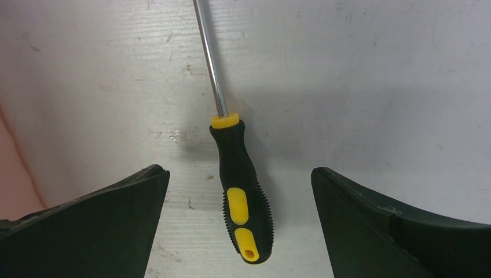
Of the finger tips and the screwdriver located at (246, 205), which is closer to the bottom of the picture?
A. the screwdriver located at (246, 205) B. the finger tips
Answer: A.
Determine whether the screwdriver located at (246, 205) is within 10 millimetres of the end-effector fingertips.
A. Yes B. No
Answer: B.
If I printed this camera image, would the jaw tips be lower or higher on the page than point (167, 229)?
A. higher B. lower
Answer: A.
